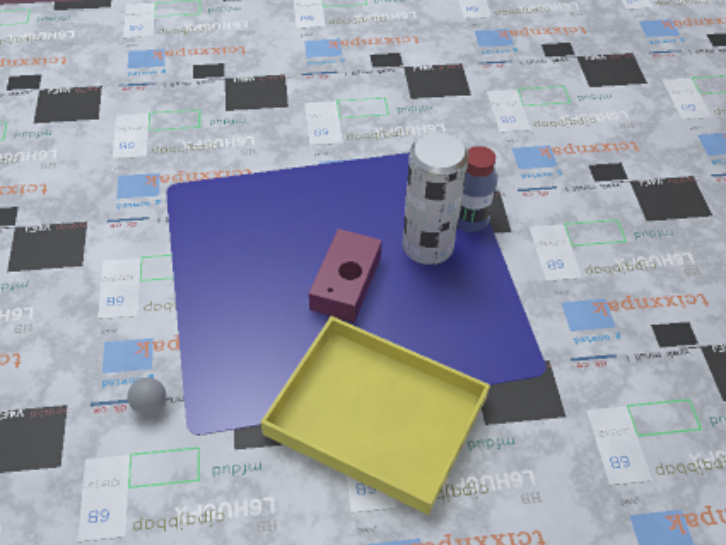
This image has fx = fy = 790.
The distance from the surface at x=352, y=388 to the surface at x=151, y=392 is 0.177 meters.
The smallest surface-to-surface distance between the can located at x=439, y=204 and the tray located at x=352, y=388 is 0.111 meters.
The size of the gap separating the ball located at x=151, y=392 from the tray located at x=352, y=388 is 0.090 meters.
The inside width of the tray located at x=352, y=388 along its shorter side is 0.119 meters.
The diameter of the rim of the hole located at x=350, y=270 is 0.023 meters.
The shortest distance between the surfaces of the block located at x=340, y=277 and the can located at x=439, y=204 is 0.024 meters.
